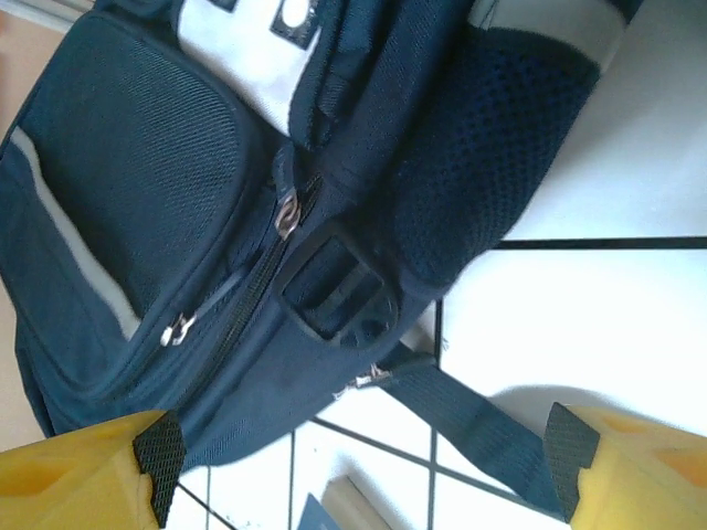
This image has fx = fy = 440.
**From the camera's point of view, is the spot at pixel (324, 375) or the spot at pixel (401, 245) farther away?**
The more distant is the spot at pixel (324, 375).

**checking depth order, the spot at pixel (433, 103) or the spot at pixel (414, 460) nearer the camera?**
That would be the spot at pixel (433, 103).

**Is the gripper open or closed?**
The gripper is open, with its two yellow fingers wide apart.

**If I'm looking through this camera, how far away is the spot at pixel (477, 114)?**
It's about 0.110 meters away.

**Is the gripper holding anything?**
It doesn't seem to be gripping anything, though a dark strap lies close to the right finger and may be touching it.

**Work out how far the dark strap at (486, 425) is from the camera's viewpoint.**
About 0.170 meters.

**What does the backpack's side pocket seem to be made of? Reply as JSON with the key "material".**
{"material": "mesh fabric"}

